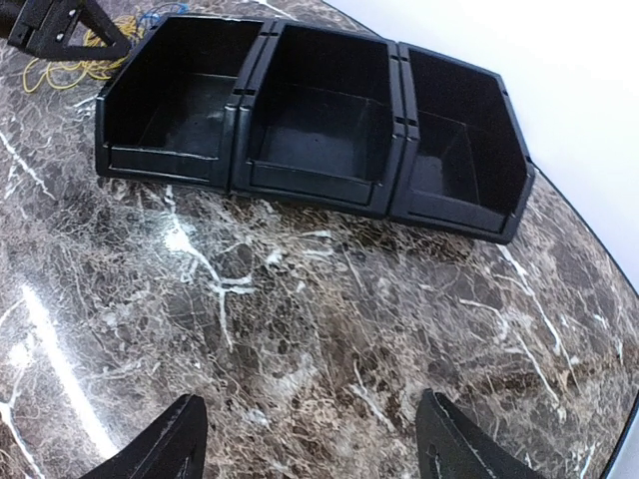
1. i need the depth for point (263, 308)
246 mm
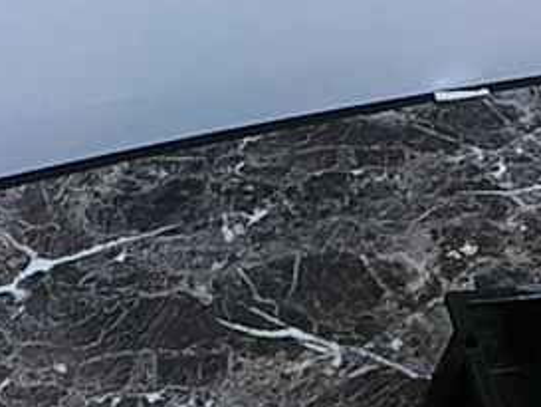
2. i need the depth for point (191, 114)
570 mm
